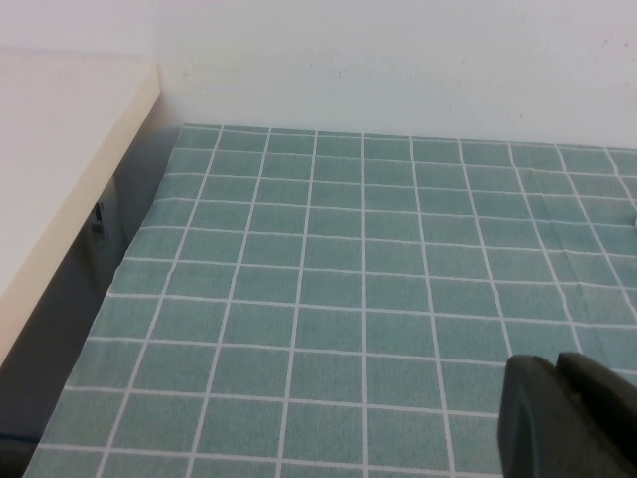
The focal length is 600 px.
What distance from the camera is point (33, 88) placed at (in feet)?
1.83

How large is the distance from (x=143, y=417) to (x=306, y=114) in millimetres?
382

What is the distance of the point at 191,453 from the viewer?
0.35 meters

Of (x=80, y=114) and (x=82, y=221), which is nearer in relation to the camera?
(x=82, y=221)

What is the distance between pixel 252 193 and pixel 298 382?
8.60 inches

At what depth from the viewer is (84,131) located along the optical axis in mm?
501

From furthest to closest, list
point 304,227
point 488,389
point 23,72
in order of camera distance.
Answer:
point 23,72
point 304,227
point 488,389

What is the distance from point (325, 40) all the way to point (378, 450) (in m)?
0.40

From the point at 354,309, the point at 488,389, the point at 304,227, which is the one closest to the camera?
the point at 488,389

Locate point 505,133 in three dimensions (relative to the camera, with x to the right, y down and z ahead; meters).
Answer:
(0.199, -0.118, 0.650)

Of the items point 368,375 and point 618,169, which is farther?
point 618,169

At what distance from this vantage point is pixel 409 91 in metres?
0.63

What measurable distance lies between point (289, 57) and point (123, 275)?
0.922 ft

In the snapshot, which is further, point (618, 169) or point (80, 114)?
point (618, 169)

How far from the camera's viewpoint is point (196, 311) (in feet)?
1.43

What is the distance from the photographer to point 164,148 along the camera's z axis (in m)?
0.67

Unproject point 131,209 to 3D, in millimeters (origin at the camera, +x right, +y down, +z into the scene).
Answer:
(-215, -40, 699)

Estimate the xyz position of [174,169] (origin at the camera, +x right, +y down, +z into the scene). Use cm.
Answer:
(-13.8, -7.1, 58.0)

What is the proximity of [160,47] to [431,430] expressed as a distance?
1.468 feet

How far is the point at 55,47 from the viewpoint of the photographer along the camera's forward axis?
60.3 centimetres

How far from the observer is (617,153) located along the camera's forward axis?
24.19 inches

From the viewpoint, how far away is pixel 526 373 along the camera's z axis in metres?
0.10

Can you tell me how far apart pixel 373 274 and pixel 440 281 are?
0.05 meters
